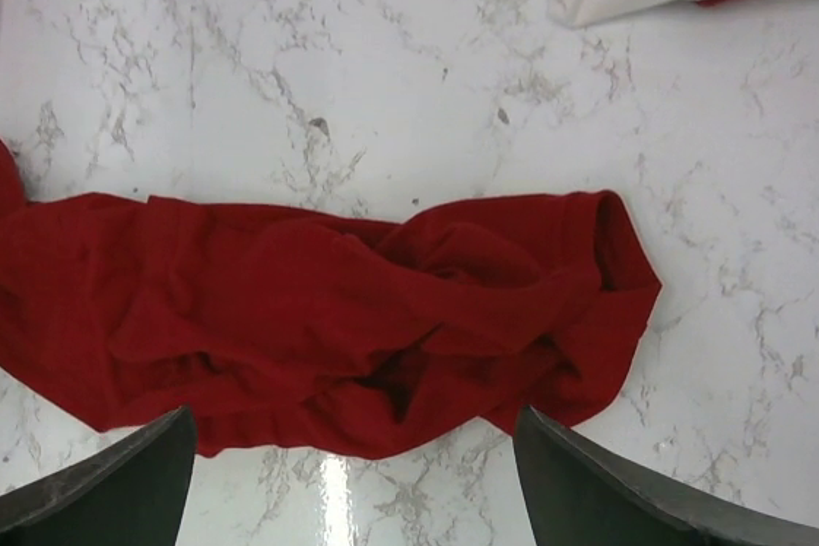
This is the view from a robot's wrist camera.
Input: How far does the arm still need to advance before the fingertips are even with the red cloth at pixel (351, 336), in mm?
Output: 142
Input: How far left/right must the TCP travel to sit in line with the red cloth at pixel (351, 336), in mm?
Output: left by 2
